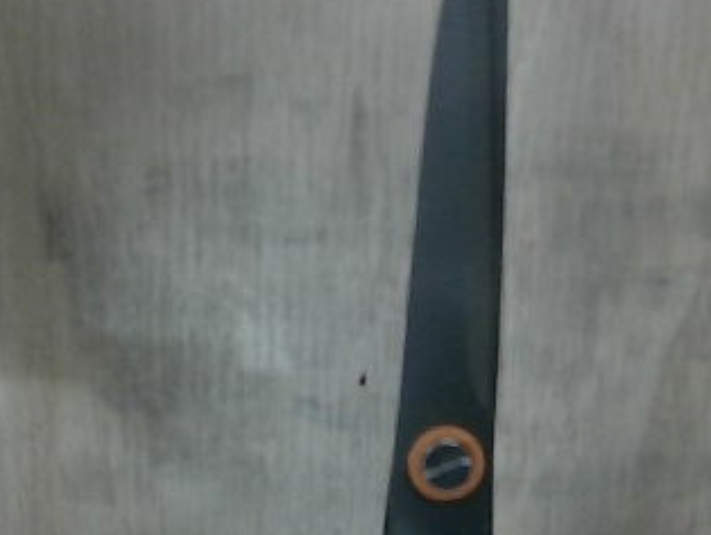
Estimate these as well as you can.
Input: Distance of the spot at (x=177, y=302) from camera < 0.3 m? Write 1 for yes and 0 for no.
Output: 1
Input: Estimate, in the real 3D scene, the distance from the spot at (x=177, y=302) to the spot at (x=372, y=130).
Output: 0.042 m
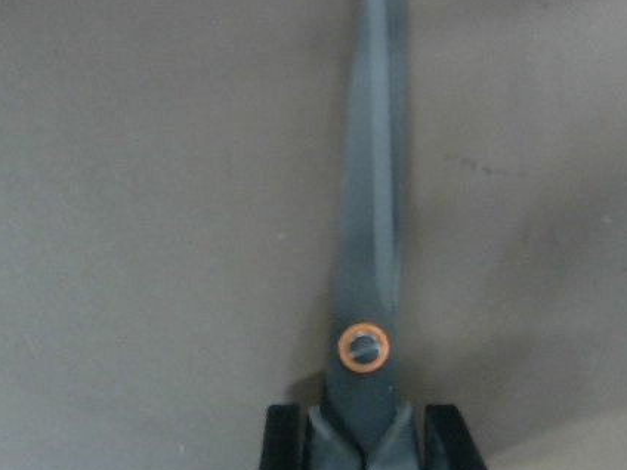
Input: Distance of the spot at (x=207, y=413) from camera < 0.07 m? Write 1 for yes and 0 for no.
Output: 0
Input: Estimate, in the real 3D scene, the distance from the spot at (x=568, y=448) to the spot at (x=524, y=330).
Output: 0.031 m
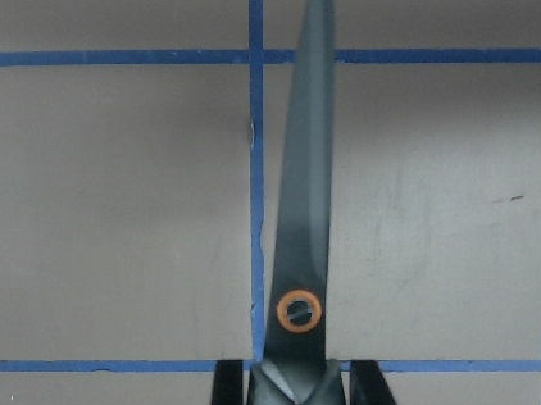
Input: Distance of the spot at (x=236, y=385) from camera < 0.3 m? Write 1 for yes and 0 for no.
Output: 1
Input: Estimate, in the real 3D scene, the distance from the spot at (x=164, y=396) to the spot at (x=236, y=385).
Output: 0.360 m
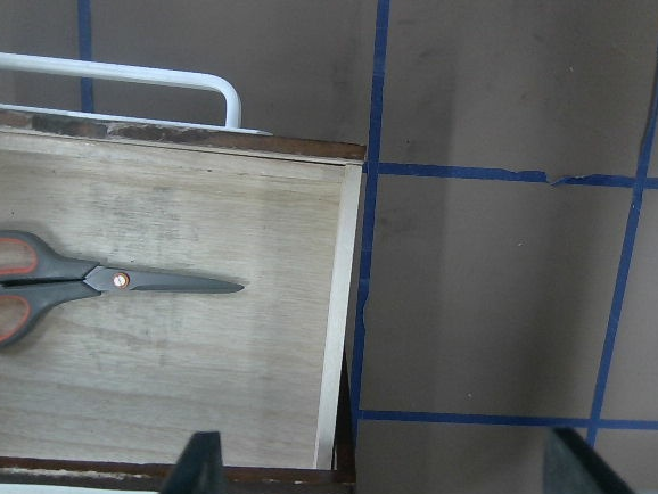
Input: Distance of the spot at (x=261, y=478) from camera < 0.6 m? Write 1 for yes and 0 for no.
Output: 1
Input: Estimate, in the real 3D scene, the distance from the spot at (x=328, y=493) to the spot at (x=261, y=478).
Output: 0.039 m
